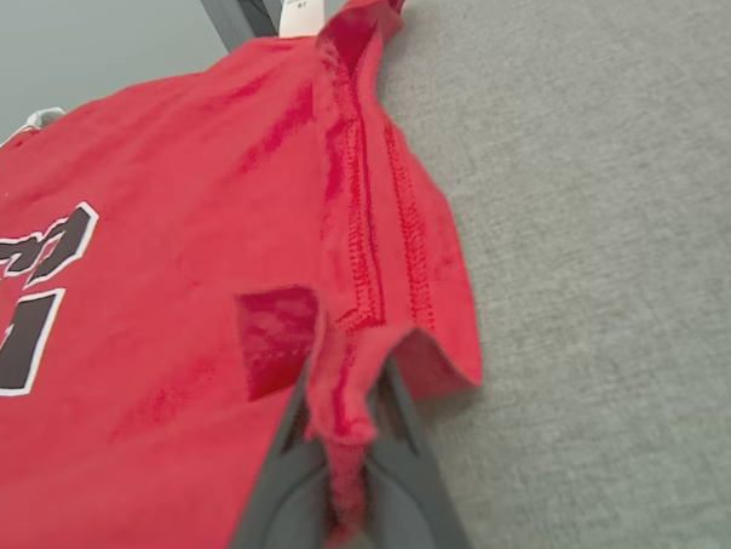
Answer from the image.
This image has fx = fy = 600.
**Question:** How far does the camera sit from pixel (375, 206)?
**Answer:** ~183 mm

**Question:** What's the spatial distance between pixel (558, 513) and pixel (375, 206)?
**Answer:** ~104 mm

**Question:** Tell me the distance from the camera to pixel (179, 221).
**Answer:** ~228 mm

**Question:** Can you tell how far pixel (525, 480) is from the camera?
**Answer:** ~120 mm

**Question:** Depth to pixel (15, 163), please.
**Answer:** ~337 mm

